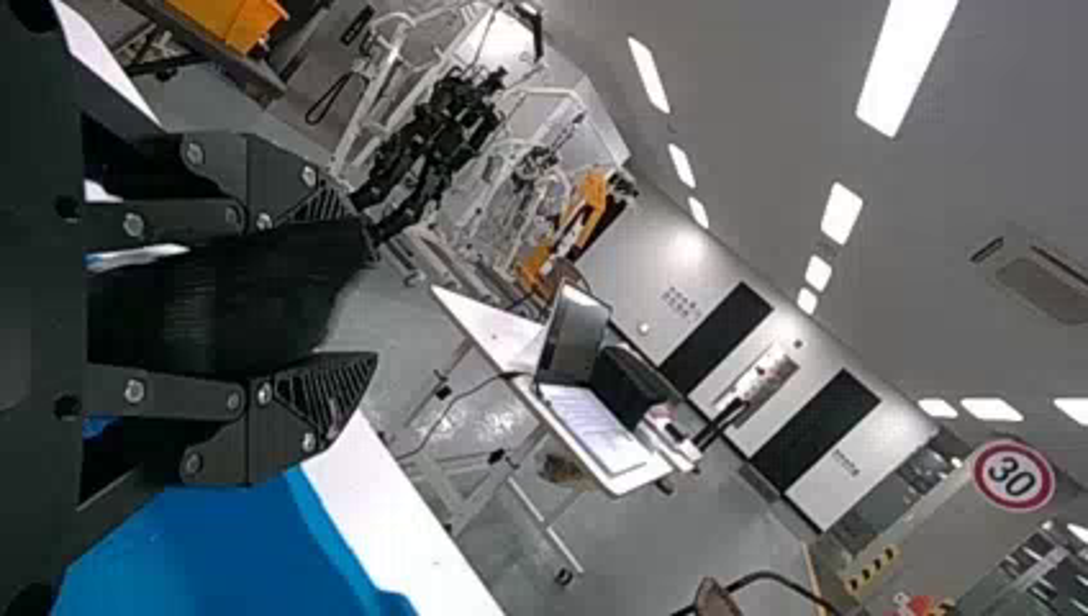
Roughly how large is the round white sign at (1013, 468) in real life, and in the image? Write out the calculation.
True size ≈ 44.7 cm
Edge pixels: (1013, 442), (1013, 509)
Apparent size = 509 - 442 = 67 px
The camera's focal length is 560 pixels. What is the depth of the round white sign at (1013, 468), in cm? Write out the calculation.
Distance = focal length * true size / apparent size = 560 * 44.7 / 67 = 373.6 cm
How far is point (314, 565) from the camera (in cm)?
24.1
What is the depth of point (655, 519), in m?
3.725
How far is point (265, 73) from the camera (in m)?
1.491
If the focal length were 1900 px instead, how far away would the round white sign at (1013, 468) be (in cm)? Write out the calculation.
Distance = focal length * true size / apparent size = 1900 * 44.7 / 67 = 1267.6 cm
